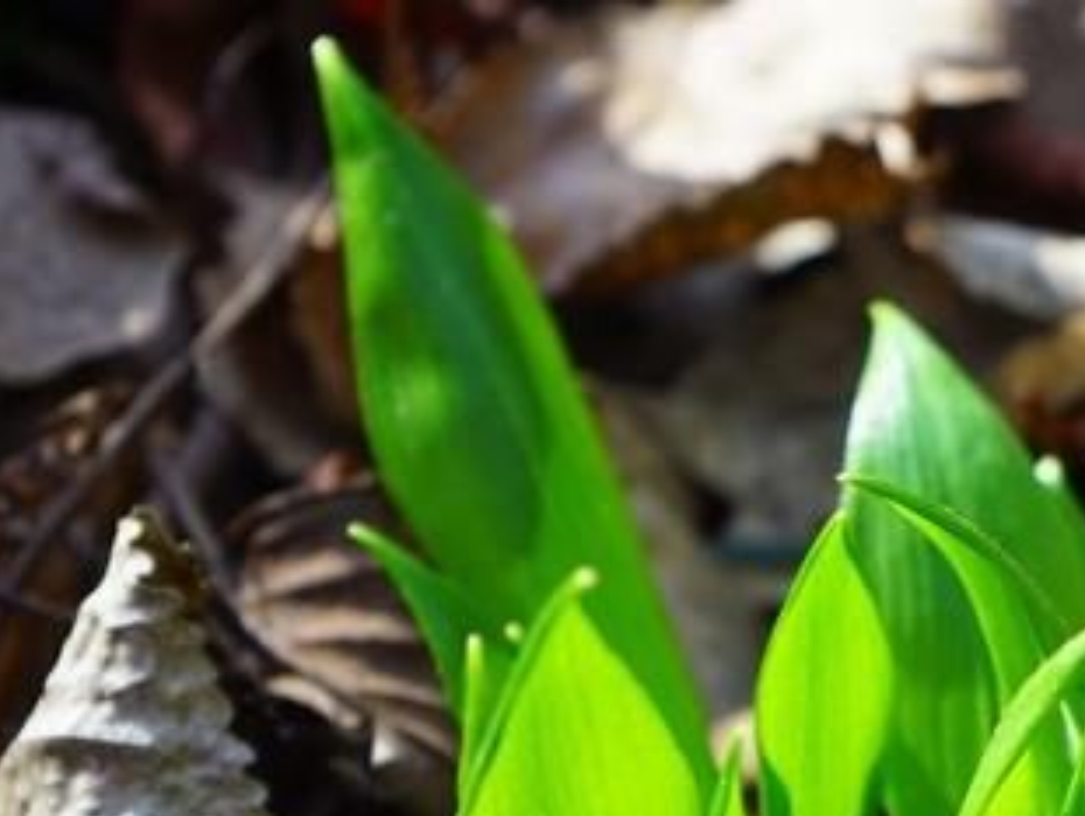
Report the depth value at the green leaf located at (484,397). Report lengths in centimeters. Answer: Maybe 35.6 centimeters.
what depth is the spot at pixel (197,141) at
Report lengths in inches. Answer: About 17.6 inches from the camera.
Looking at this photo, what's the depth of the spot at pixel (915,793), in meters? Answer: I'd say 0.346 meters.
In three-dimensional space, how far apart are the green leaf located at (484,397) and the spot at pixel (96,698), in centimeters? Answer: About 4.1 centimeters, straight-line.
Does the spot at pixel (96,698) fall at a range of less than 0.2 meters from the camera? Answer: No.
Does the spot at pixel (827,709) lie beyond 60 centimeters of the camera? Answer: No.
